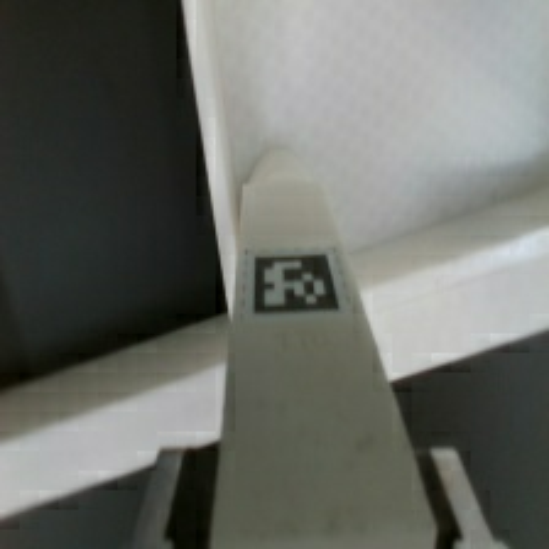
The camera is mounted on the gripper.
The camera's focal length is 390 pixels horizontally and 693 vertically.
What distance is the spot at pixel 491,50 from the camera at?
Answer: 0.168m.
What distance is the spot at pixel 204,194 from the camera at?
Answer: 0.178m.
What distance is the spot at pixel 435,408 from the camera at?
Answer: 0.207m.
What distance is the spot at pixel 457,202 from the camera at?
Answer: 0.181m.
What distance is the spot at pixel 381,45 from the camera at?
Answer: 0.165m.
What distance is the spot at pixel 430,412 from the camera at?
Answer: 0.208m.
